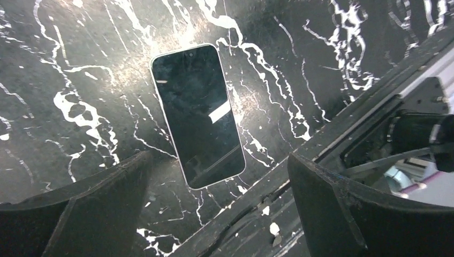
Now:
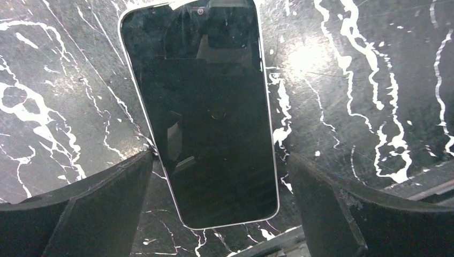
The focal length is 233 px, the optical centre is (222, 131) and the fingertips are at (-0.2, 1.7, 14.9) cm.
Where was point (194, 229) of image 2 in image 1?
[196, 190]
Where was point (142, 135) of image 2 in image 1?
[158, 127]
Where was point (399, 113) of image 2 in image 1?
[294, 99]
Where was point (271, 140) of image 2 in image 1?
[235, 123]
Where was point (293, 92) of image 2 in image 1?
[240, 93]
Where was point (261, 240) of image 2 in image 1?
[239, 194]
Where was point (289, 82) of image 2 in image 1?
[237, 87]
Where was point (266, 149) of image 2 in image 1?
[235, 131]
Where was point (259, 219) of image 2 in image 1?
[233, 174]
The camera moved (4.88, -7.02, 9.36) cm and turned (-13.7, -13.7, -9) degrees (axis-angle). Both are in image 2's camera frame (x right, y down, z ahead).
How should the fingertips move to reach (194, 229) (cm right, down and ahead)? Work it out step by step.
Same point in image 1: (196, 190)
Lens distortion: small
Corrected for the turn = (196, 190) rotated by (13.7, 13.7, 9) degrees = (248, 133)
Parallax in y = 133 - 229 = -96 px
Pixels from centre = 133 - 131 = 2 px
Depth = (focal length · move down - pixels from centre · move ahead) / parallax = (233 · (-7.02) - 2 · 9.36) / (-96) = (-1635.66 - 18.72) / (-96) = -1654.38 / (-96) = 17.2 cm
Right of the camera = (x - centre x) · depth / focal length = (194 - 222) · 17.2 / 233 = -2.1 cm
Down from the camera = (y - centre y) · depth / focal length = (229 - 131) · 17.2 / 233 = 7.2 cm
From the fingertips = (right, down, depth) - fingertips = (-2.1, 7.2, 17.2) - (-0.2, 1.7, 14.9) = (-1.9, 5.5, 2.3) cm
Between the fingers? no
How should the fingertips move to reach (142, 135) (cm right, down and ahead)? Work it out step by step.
Same point in image 1: (158, 127)
Lens distortion: small
Corrected for the turn = (158, 127) rotated by (13.7, 13.7, 9) degrees = (220, 65)
Parallax in x = 220 - 142 = 78 px
Pixels from centre = 220 - 222 = -2 px
Depth = (focal length · move right - pixels from centre · move ahead) / parallax = (233 · 4.88 - (-2) · 9.36) / 78 = (1137.04 - (-18.72)) / 78 = 1155.76 / 78 = 14.8 cm
Right of the camera = (x - centre x) · depth / focal length = (142 - 222) · 14.8 / 233 = -5.1 cm
Down from the camera = (y - centre y) · depth / focal length = (135 - 131) · 14.8 / 233 = 0.3 cm
From the fingertips = (right, down, depth) - fingertips = (-5.1, 0.3, 14.8) - (-0.2, 1.7, 14.9) = (-4.9, -1.4, -0.1) cm
Between the fingers? maybe
